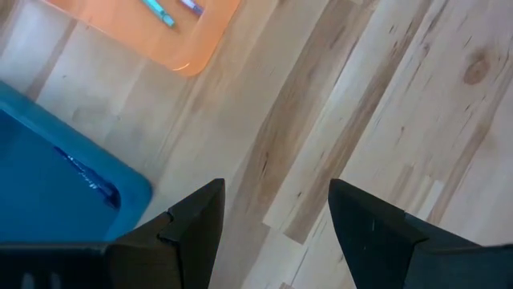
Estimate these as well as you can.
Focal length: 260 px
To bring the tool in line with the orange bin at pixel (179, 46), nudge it left.
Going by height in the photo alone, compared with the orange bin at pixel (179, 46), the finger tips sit lower.
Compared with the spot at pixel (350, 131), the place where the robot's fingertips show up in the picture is lower.
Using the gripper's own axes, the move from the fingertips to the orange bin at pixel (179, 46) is 9.0 cm left, 6.1 cm up and 18.2 cm forward.
